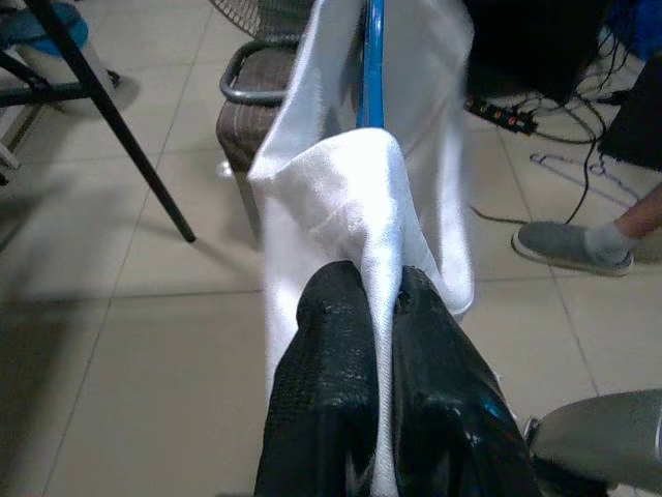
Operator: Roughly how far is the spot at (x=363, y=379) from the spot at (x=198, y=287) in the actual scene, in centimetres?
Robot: 106.1
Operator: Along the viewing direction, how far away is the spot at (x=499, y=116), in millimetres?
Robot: 1346
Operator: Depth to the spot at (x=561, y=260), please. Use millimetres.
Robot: 1025
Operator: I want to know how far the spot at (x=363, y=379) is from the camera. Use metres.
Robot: 0.061
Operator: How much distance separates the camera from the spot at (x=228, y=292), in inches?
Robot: 41.0
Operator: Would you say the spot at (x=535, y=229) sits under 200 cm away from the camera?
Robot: yes
